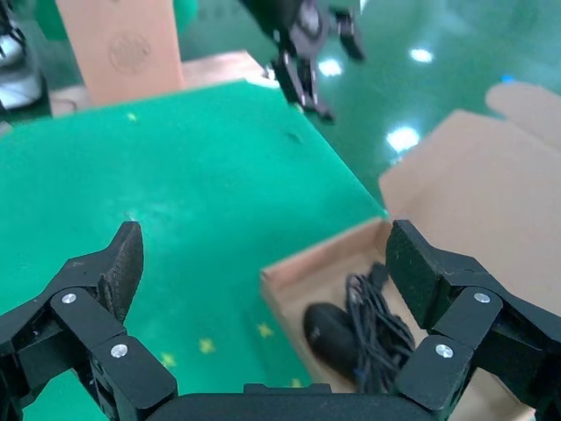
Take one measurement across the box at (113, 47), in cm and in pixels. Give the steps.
Physical size ≈ 36.1 cm
Edge pixels: (74, 53), (176, 39)
Apparent size = √((176 − 74)² + (53 − 39)²) = 103 px
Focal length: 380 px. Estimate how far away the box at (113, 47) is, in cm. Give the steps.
Distance from the camera = focal length × physical size ÷ apparent size = 380 × 36.1 ÷ 103 = 133.2 cm
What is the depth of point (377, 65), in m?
1.80
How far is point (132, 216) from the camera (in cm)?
54.0
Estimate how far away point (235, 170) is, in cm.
61.4
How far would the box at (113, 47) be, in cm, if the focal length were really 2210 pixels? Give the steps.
Distance from the camera = focal length × physical size ÷ apparent size = 2210 × 36.1 ÷ 103 = 774.6 cm
